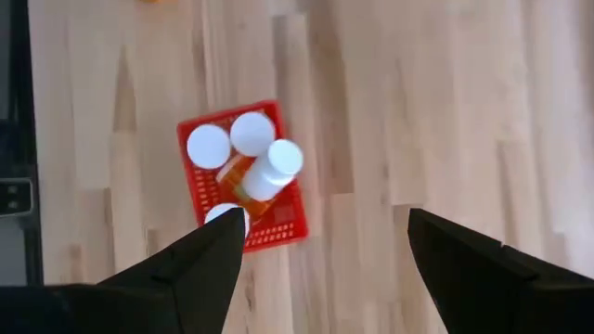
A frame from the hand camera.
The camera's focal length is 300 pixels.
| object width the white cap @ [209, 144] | 45 millimeters |
